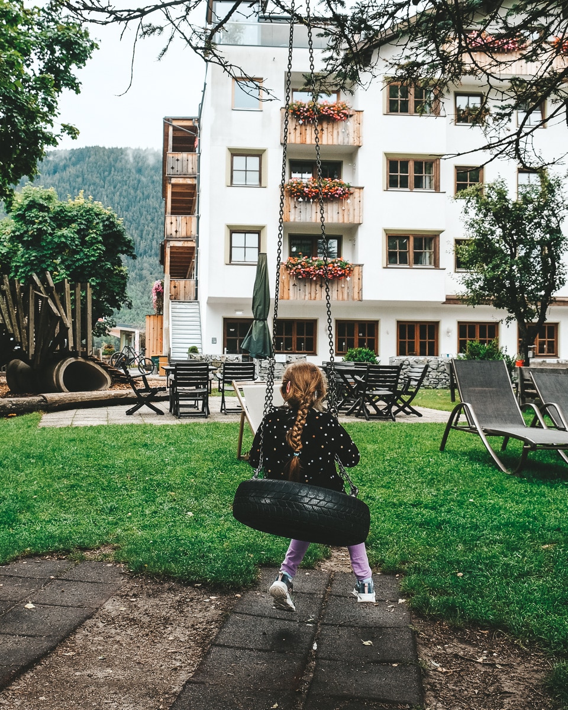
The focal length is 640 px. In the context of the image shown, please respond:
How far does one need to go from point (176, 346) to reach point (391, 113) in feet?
39.8

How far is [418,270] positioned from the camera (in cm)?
2388

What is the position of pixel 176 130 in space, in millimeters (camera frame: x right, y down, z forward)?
(-5664, -11843, 33531)

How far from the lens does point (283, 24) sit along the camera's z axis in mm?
23734

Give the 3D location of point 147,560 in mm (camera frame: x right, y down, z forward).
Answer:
(-838, 1264, 3908)

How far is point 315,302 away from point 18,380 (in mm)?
12289

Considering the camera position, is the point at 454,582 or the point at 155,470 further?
the point at 155,470

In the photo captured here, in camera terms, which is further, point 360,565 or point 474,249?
point 474,249

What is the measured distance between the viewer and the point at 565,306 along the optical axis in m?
25.1

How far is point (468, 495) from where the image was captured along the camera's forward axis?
583cm

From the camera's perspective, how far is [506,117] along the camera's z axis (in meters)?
4.50

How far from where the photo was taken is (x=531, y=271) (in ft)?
57.6

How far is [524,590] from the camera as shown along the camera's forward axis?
11.6 feet

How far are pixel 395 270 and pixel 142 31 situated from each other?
20.5 m

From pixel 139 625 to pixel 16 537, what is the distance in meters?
1.75

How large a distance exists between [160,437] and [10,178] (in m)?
8.92

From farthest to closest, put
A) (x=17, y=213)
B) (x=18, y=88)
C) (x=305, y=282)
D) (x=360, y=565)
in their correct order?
(x=17, y=213), (x=305, y=282), (x=18, y=88), (x=360, y=565)

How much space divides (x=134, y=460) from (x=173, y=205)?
30326mm

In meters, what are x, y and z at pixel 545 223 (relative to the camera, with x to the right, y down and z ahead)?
(7.33, -3.68, 17.84)

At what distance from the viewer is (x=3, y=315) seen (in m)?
14.1

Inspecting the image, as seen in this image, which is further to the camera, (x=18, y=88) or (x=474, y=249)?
(x=474, y=249)

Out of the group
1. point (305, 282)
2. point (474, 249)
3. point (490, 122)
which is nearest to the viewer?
point (490, 122)

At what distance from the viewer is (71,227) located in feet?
113
